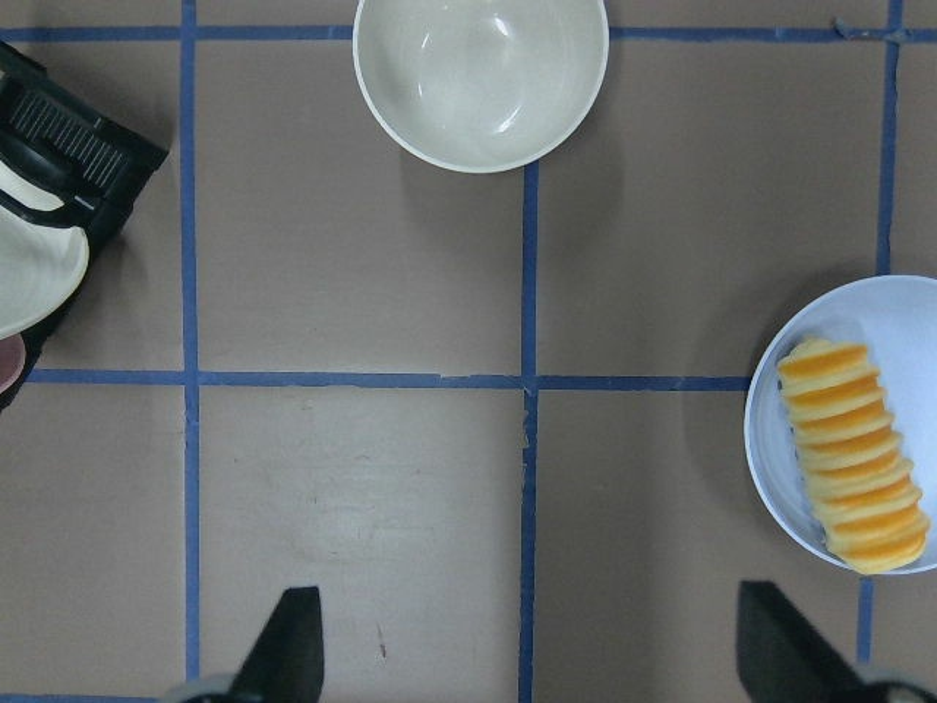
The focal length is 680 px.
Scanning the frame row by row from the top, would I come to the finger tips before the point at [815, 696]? yes
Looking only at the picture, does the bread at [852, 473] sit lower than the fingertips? no
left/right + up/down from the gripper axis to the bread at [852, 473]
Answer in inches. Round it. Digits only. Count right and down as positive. 9, 2
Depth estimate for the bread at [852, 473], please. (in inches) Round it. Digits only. 17
